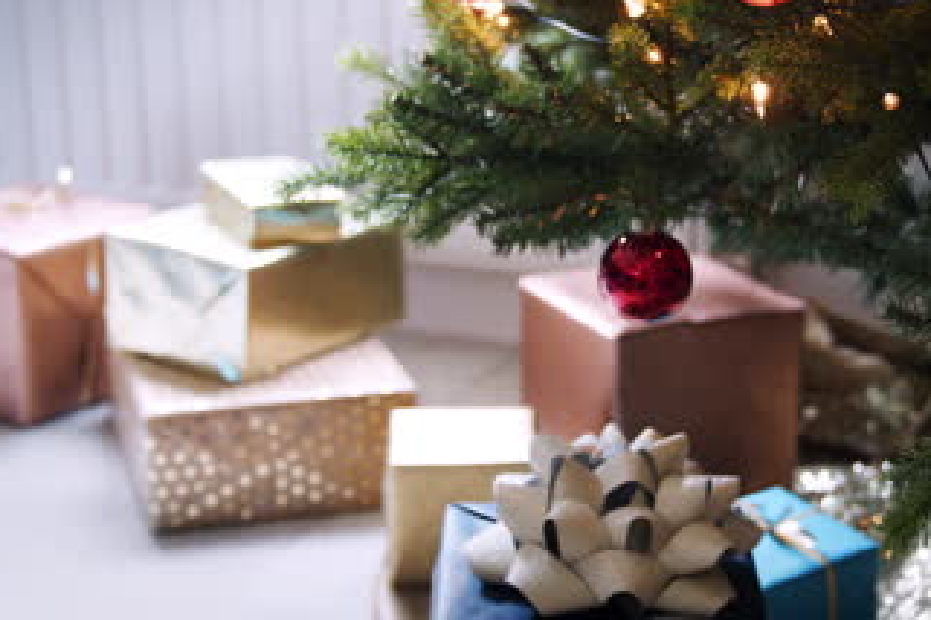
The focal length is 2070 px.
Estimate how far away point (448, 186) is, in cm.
129.0
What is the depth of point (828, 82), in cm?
114.3
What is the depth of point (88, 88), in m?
1.934
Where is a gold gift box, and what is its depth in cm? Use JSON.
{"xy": [259, 438], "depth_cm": 151.5}
